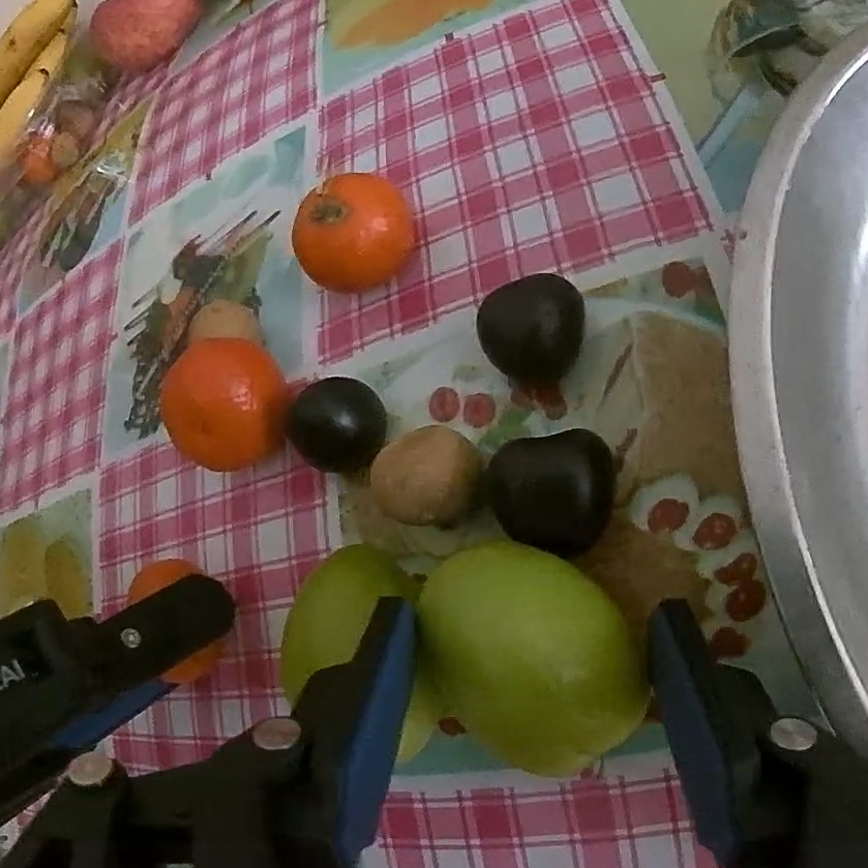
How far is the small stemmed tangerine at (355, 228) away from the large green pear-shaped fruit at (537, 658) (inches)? About 4.7 in.
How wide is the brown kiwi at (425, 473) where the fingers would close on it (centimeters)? About 2.6 cm.
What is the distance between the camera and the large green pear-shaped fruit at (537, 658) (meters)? About 0.109 m.
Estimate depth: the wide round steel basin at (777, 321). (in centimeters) About 11.2 cm.
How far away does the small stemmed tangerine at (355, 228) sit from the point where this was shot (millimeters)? About 160 mm.
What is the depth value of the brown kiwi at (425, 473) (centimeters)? About 14.2 cm.
